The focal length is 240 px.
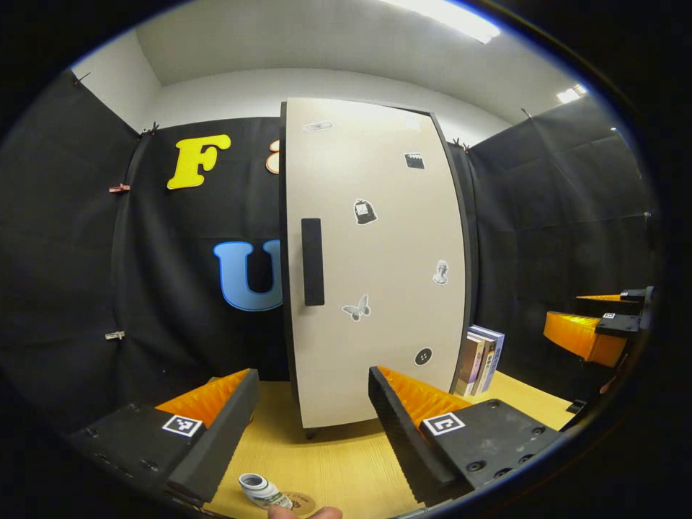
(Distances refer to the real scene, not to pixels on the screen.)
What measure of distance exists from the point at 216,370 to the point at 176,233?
2.233 ft

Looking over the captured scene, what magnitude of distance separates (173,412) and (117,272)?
1.029 meters

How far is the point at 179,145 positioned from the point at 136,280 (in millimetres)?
755

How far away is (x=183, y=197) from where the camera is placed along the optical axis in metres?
0.767

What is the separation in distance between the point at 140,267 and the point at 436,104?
1.771 meters

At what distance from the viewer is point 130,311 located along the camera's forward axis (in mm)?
626

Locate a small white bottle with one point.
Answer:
(261,490)

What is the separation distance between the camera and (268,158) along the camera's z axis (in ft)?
2.911

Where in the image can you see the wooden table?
[335,461]

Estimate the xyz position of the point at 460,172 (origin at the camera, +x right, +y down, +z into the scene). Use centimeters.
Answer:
(69.3, -56.9, 114.9)

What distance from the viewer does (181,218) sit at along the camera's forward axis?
2.489ft

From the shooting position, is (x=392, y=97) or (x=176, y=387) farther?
(x=392, y=97)

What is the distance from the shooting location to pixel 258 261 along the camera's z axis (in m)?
0.830

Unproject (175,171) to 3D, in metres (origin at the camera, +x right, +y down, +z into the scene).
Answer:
(-0.753, -0.469, 0.762)

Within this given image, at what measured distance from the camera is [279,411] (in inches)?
22.58

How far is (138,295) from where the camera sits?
2.151ft

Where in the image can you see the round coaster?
(303, 502)

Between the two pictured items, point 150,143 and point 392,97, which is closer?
point 150,143

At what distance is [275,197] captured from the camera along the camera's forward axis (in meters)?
0.876

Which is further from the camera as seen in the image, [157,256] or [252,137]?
[252,137]
